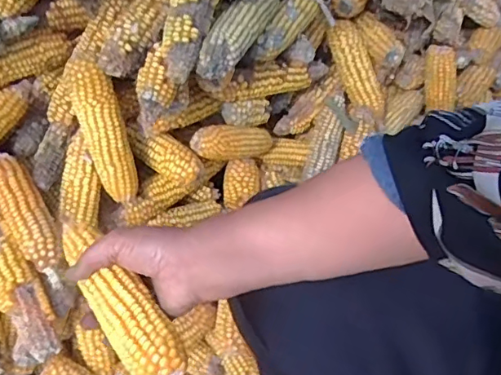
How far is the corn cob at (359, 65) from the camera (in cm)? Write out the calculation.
Edge pixels: (336, 21), (377, 123)
True size ~ 16.9 cm
Size in pixels = sqrt((377 - 336)**2 + (123 - 21)**2) = 110 px
Focal length ~ 520 px
Depth = focal length * true size / size in pixels = 520 * 16.9 / 110 = 79.9 cm
